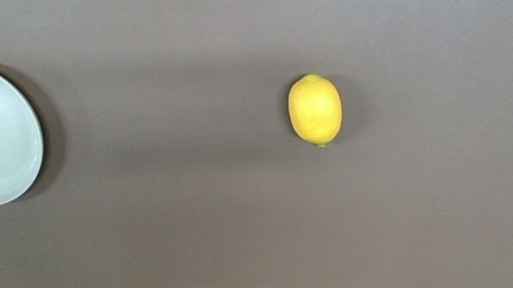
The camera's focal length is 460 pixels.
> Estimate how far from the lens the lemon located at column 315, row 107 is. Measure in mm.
about 531 mm
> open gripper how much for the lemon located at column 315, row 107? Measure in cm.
about 6.2 cm
